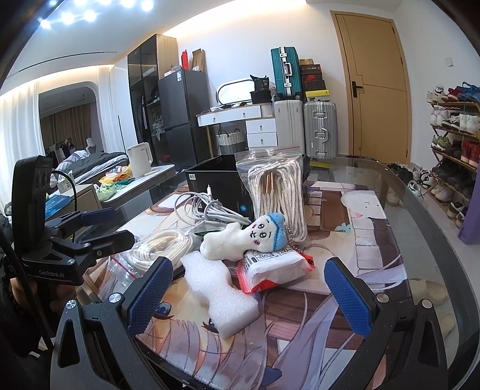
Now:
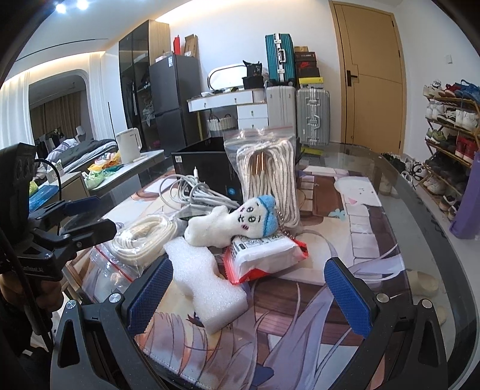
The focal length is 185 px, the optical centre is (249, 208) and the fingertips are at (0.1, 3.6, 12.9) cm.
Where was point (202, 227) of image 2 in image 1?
[216, 242]
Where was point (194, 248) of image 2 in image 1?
[209, 261]
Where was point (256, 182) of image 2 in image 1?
[266, 200]
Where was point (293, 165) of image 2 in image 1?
[301, 183]
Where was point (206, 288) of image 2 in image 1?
[221, 297]
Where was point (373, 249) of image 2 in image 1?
[376, 260]
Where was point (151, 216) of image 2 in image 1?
[167, 231]
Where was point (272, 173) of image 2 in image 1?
[281, 192]
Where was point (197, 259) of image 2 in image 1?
[212, 271]
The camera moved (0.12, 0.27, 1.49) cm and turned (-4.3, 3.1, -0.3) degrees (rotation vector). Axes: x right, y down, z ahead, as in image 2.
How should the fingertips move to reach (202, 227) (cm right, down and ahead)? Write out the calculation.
Match in image 1: (216, 242)
Lens distortion: small
Corrected for the turn = (216, 242) rotated by (4.3, -3.1, 0.3) degrees = (206, 228)
Shift in x = 206 - 202 = 4 px, too small to triangulate
Depth by eye ≈ 16.5 cm
Right of the camera = (x - centre x) · depth / focal length = (202 - 249) · 16.5 / 185 = -4.2 cm
Down from the camera = (y - centre y) · depth / focal length = (227 - 208) · 16.5 / 185 = 1.7 cm
From the fingertips = (right, down, depth) - fingertips = (-4.2, 1.7, 16.5) - (0.1, 3.6, 12.9) = (-4.3, -1.9, 3.6) cm
Between the fingers? no
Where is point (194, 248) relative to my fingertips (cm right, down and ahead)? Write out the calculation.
Match in image 1: (209, 261)
Lens distortion: small
Corrected for the turn = (209, 261) rotated by (4.3, -3.1, 0.3) degrees = (199, 247)
Shift in x = 199 - 194 = 5 px, too small to triangulate
Depth by eye ≈ 15.9 cm
Right of the camera ≈ -4.9 cm
Down from the camera ≈ 3.6 cm
From the fingertips = (right, down, depth) - fingertips = (-4.9, 3.6, 15.9) - (0.1, 3.6, 12.9) = (-5.0, 0.0, 3.0) cm
Between the fingers? no
